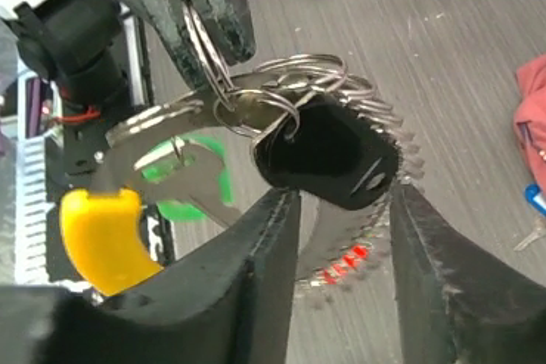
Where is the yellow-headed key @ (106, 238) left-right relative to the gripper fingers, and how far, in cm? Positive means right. -5.7
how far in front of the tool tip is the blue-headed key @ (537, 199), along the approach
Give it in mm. 214
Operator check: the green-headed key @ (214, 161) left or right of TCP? left
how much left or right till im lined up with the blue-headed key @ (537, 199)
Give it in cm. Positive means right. 17.7
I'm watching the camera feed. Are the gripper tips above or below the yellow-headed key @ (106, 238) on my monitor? above
